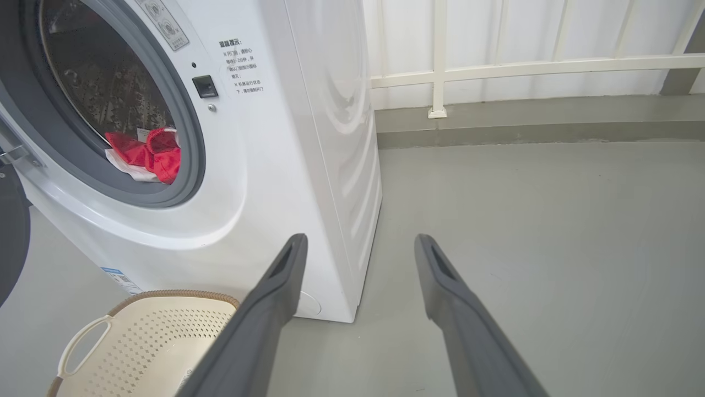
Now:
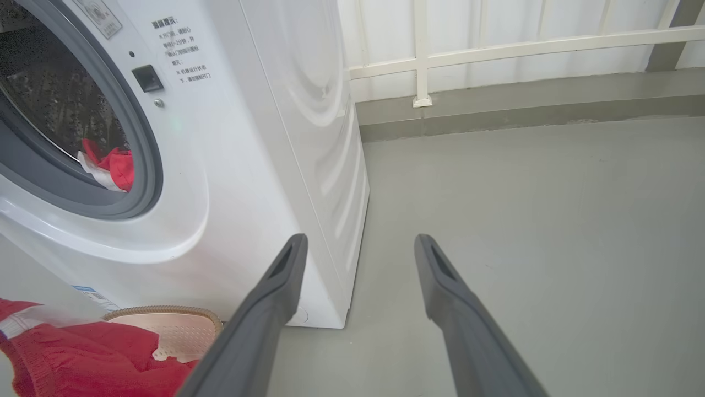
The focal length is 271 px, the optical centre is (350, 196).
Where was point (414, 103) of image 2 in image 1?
[429, 114]
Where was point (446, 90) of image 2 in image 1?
[461, 103]
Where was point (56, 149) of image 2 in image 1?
[103, 141]
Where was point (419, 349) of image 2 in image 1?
[423, 346]
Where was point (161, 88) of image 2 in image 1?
[216, 95]
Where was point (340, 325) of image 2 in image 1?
[350, 320]
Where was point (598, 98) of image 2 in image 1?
[611, 119]
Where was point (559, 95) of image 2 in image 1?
[572, 113]
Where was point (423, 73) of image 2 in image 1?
[439, 86]
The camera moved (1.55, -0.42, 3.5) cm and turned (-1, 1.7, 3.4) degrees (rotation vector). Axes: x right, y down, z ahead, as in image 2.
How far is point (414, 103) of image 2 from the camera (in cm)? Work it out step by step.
Same point in image 1: (429, 114)
Lens distortion: small
Corrected for the turn = (429, 114) rotated by (1, -1.7, -3.4) degrees = (416, 105)
Disparity in x = 416 - 414 = 2 px, too small to triangulate
Depth ≈ 95.4 cm
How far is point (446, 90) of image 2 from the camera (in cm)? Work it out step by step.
Same point in image 1: (461, 103)
Lens distortion: small
Corrected for the turn = (461, 103) rotated by (1, -1.7, -3.4) degrees = (447, 93)
Disparity in y = 93 - 90 = 3 px, too small to triangulate
Depth ≈ 100.7 cm
